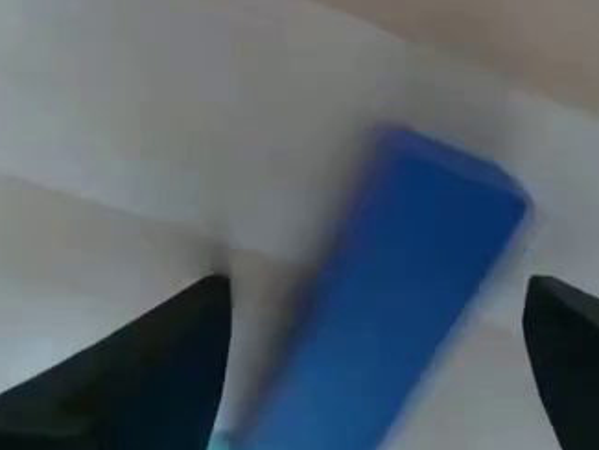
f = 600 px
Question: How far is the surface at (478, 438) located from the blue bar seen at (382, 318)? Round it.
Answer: Measured in 3D, the distance from the surface at (478, 438) to the blue bar seen at (382, 318) is 0.05 m.

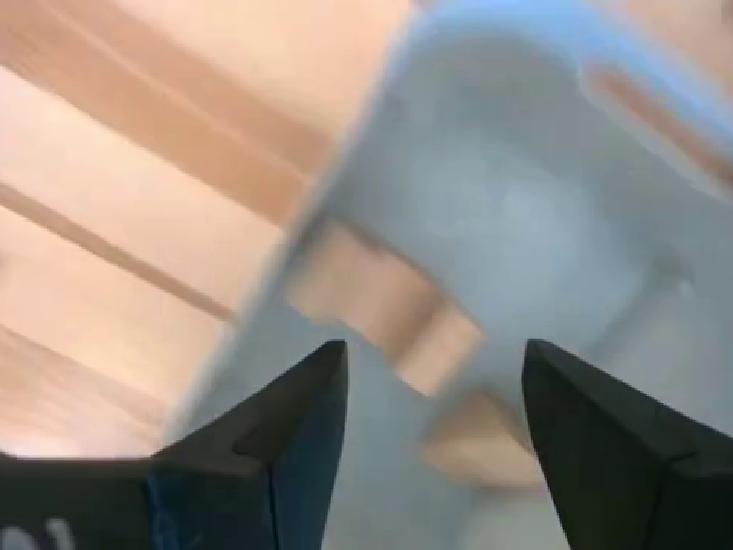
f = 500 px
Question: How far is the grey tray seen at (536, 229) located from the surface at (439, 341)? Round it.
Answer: Measured in 3D, the distance from the grey tray seen at (536, 229) to the surface at (439, 341) is 0.06 m.

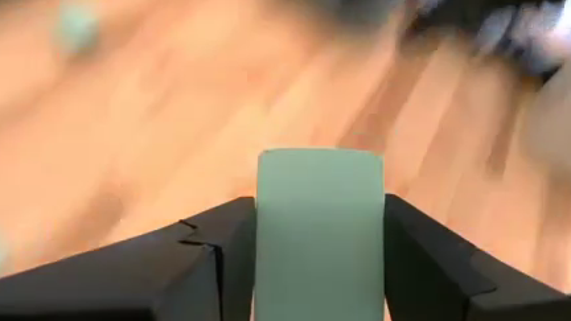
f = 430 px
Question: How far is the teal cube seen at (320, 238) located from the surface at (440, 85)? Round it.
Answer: Measured in 3D, the distance from the teal cube seen at (320, 238) to the surface at (440, 85) is 0.47 m.

